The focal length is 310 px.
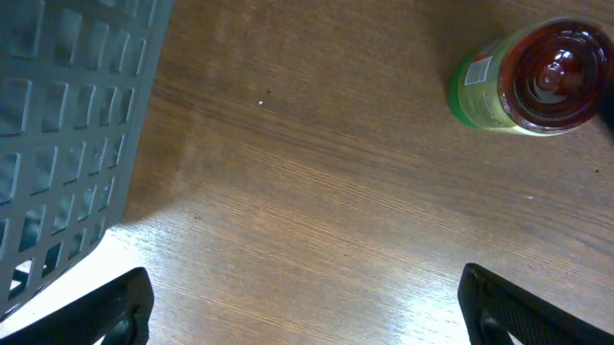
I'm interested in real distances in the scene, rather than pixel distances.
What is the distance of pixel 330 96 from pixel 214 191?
0.451 feet

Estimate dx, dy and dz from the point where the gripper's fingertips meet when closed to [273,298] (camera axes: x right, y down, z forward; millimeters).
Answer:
(-33, 90, 212)

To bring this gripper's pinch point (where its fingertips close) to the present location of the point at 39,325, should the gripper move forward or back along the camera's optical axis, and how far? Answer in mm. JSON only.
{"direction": "back", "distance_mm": 31}

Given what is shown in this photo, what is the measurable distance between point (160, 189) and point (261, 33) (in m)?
0.17

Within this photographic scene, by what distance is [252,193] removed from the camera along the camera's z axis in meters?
0.29

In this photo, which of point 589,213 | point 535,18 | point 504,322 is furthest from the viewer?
point 589,213

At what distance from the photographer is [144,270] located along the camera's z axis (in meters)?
0.09

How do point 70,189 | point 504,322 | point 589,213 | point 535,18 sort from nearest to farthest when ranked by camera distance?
point 504,322, point 70,189, point 535,18, point 589,213

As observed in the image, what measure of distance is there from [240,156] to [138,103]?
3.71 inches

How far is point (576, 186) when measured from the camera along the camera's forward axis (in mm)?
262

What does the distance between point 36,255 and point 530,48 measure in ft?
1.02

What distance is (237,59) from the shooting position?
0.27 meters

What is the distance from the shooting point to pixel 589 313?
281mm

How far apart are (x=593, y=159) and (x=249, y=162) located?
292 millimetres

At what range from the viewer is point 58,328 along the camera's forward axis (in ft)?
0.21

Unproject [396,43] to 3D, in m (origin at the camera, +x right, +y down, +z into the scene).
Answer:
(0.073, -0.107, 0.255)

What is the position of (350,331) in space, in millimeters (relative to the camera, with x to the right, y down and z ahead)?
(42, 156, 306)

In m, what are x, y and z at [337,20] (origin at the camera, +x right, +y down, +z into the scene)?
(0.024, -0.126, 0.256)

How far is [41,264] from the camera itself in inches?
7.64

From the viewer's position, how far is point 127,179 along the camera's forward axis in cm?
28.7

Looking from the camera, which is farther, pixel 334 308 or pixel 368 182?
pixel 334 308

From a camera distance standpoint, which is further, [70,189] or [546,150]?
[546,150]

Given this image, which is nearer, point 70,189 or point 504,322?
point 504,322

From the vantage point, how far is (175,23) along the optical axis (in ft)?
0.88

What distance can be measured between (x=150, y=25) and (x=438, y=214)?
0.28 m

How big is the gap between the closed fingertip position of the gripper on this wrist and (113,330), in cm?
5.4

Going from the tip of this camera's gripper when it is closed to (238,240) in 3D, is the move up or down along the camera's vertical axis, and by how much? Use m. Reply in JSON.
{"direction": "down", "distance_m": 0.030}
